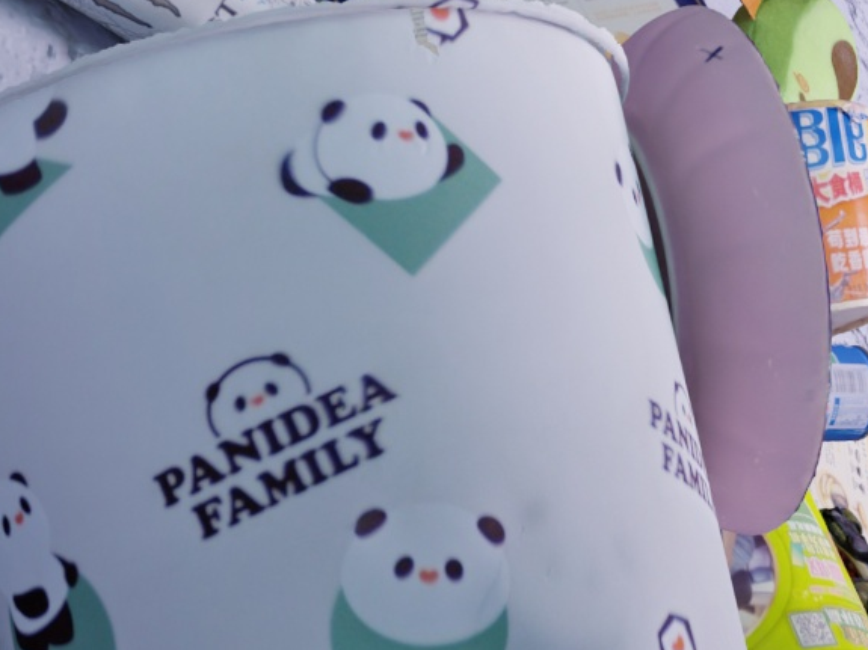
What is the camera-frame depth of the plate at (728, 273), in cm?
50.1
